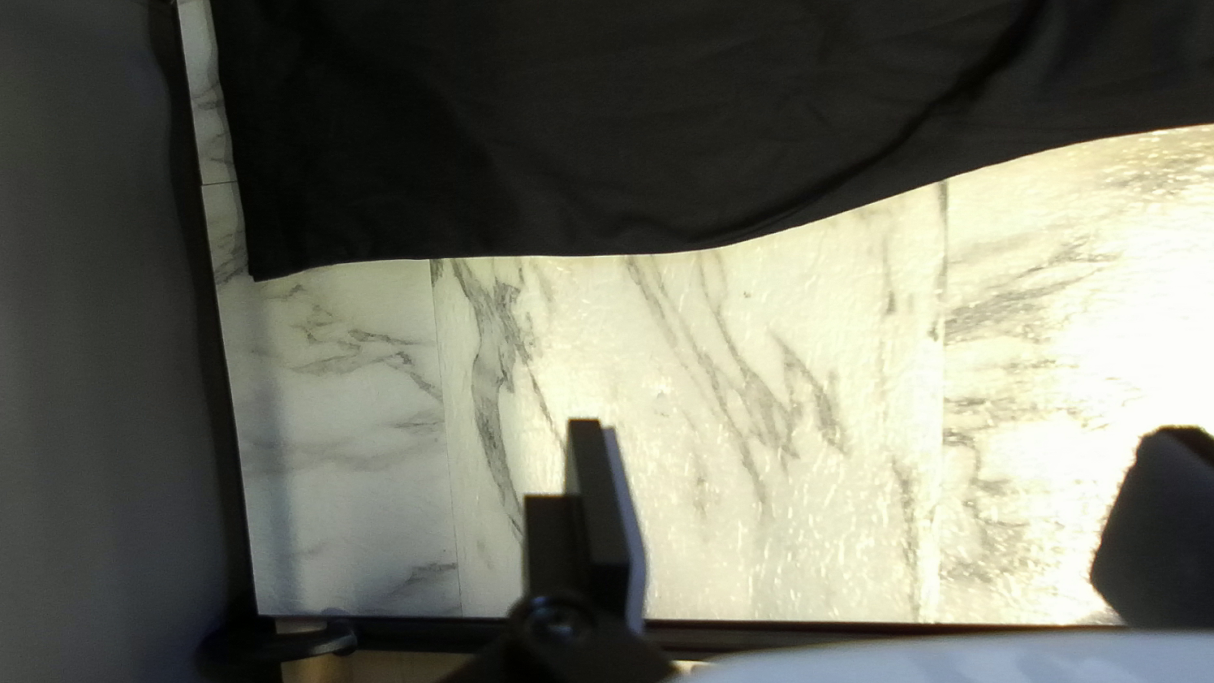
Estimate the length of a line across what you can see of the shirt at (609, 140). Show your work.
Real span ≈ 50.5 cm
Opposite edges: (233, 140), (1091, 140)
Span in the image = 1091 − 233 = 858 px
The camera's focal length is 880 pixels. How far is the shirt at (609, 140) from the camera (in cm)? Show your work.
Depth = focal length × real span ÷ span in the image = 880 × 50.5 ÷ 858 = 51.8 cm
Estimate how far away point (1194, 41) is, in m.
0.445
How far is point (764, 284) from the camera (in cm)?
52.5
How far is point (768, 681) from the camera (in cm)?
7.5
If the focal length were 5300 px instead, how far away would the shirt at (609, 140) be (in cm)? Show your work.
Depth = focal length × real span ÷ span in the image = 5300 × 50.5 ÷ 858 = 311.9 cm
